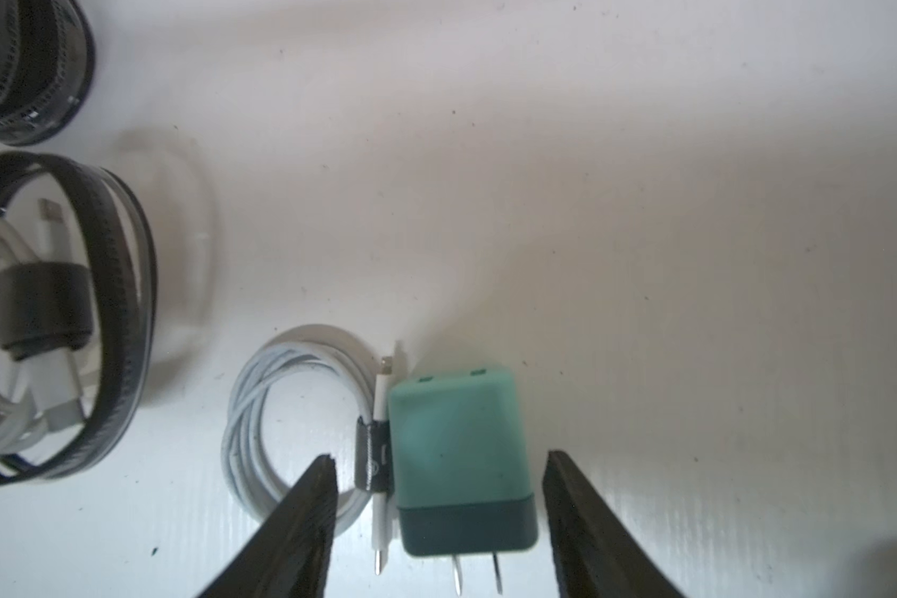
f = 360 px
TCP correction for the teal plug adapter at <465, 497> ... 0.9 cm right, 1.0 cm down
